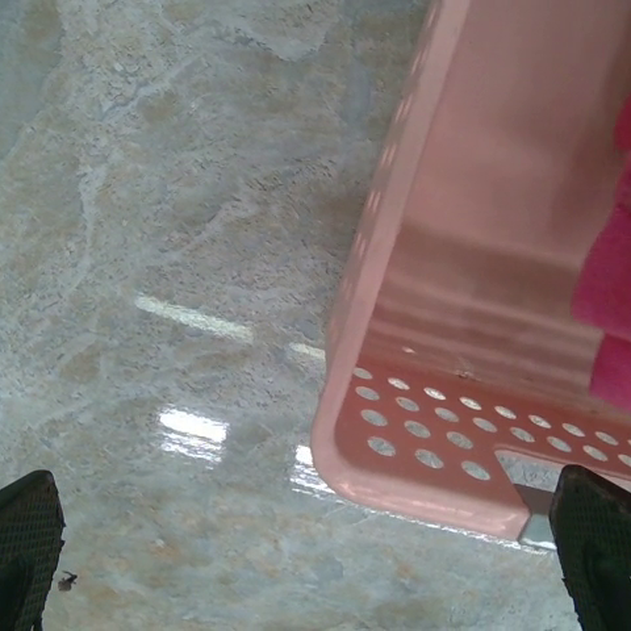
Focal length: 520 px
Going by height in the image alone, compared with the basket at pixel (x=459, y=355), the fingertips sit lower.
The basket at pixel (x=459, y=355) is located 13.9cm from the end effector's fingertips.
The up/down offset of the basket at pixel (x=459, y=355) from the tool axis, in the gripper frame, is 3.8cm down.
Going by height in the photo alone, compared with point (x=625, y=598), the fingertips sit higher.
